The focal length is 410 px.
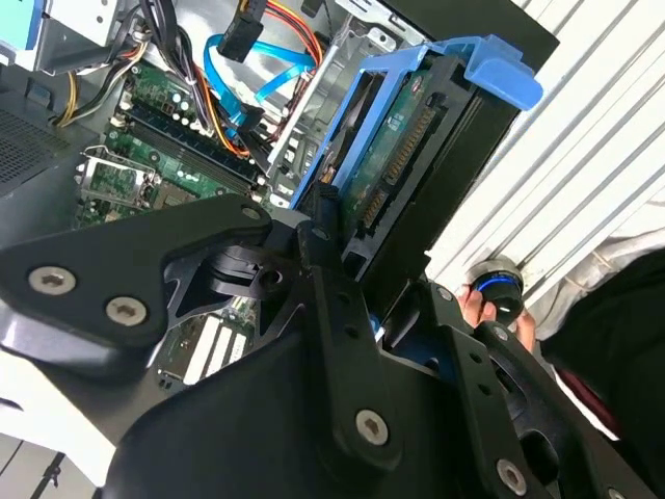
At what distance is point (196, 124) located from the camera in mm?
385

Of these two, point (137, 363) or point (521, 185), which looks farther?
point (521, 185)

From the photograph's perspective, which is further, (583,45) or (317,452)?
(583,45)

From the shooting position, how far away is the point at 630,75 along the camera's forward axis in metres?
0.390

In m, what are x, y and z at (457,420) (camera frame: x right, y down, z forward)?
(0.024, 0.033, 0.078)

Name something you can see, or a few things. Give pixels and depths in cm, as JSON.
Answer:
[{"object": "disk", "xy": [400, 155], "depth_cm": 12.2}]

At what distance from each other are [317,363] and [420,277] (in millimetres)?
66

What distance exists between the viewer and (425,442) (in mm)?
74

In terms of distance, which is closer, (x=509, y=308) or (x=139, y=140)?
(x=139, y=140)

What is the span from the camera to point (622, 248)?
2.371 ft

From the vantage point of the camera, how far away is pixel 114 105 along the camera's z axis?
0.400 meters

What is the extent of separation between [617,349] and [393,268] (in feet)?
2.724

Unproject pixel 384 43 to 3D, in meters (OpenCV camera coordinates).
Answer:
(0.031, -0.117, 0.234)

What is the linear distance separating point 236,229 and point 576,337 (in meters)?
0.888

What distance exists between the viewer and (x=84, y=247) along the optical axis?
0.073 meters

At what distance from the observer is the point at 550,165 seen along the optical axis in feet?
1.441

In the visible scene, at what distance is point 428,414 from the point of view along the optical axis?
3.18 inches

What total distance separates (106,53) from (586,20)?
0.409 m
